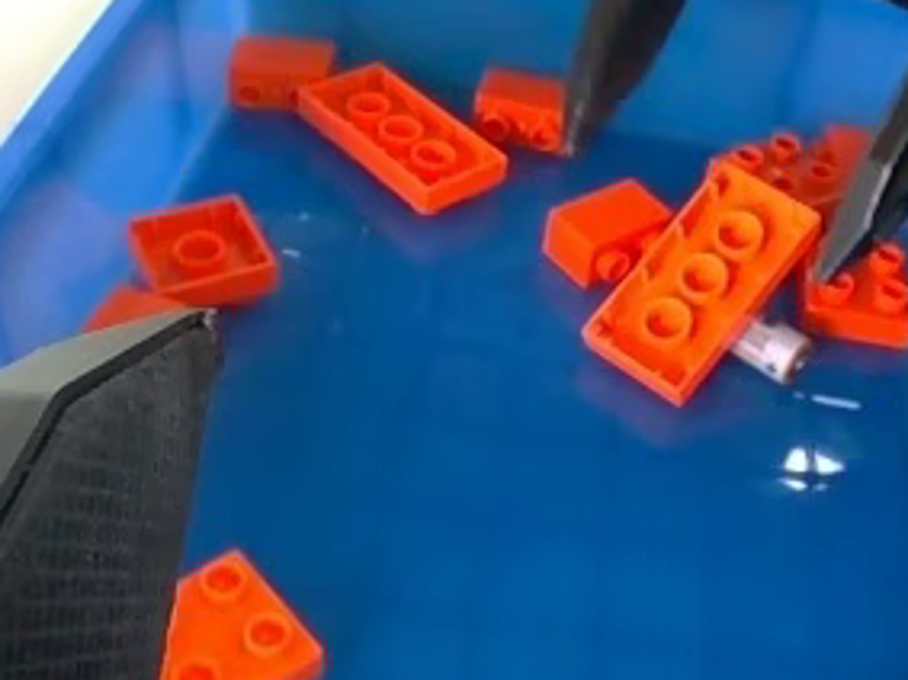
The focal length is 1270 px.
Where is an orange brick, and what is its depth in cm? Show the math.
Pixel: (707, 277)
Opposite edges: (655, 242), (753, 320)
Span in pixels = √((753 - 655)² + (320 - 242)²) = 125 px
Real span ≈ 3.2 cm
Distance from the camera = focal length × real span / span in pixels = 1270 × 3.2 / 125 = 32.5 cm
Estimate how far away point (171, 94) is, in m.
0.34
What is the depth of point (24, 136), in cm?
26.7
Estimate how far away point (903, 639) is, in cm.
26.3
